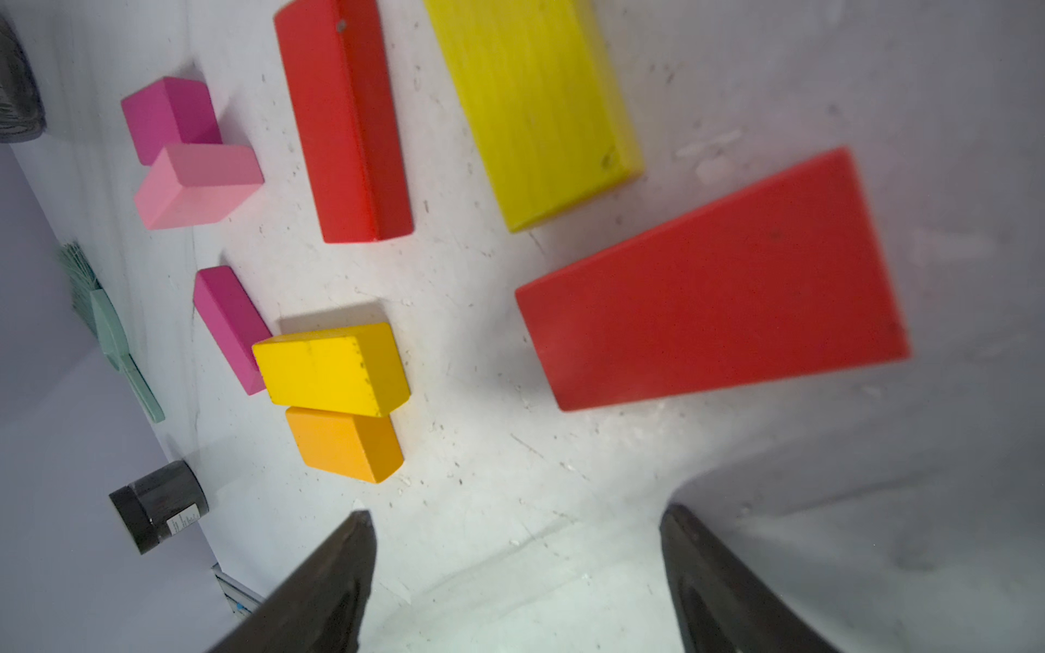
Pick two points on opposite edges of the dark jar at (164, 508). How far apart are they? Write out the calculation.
True size ≈ 6.7 cm
Opposite edges: (145, 475), (177, 532)
Size in the image = √((177 - 145)² + (532 - 475)²) = 65 px
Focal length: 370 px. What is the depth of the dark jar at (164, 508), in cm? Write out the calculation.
Distance = focal length × true size / size in the image = 370 × 6.7 / 65 = 38.1 cm
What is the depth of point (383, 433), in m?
0.152
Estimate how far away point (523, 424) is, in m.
0.116
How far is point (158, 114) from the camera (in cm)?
15.9
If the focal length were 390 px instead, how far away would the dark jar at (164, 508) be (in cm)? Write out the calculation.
Distance = focal length × true size / size in the image = 390 × 6.7 / 65 = 40.2 cm
